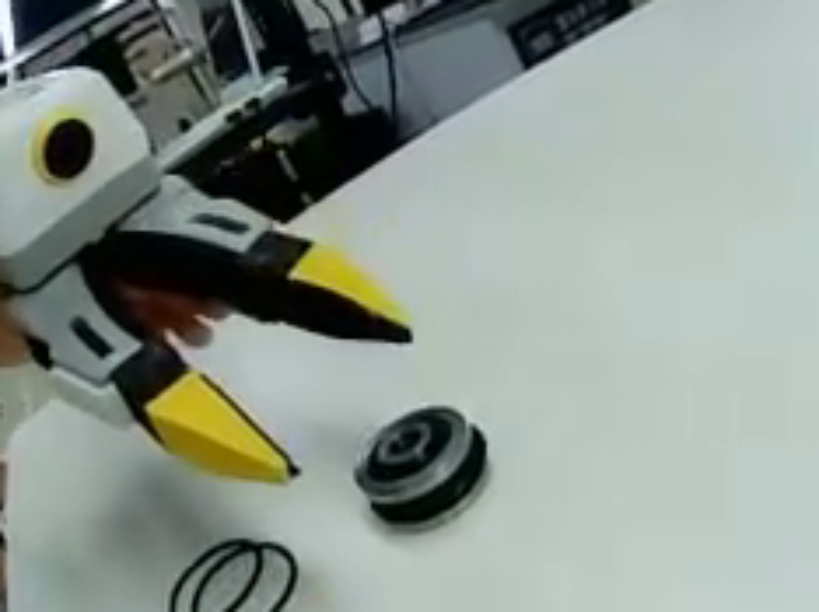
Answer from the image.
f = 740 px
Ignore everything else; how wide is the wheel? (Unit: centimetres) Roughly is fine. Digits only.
4
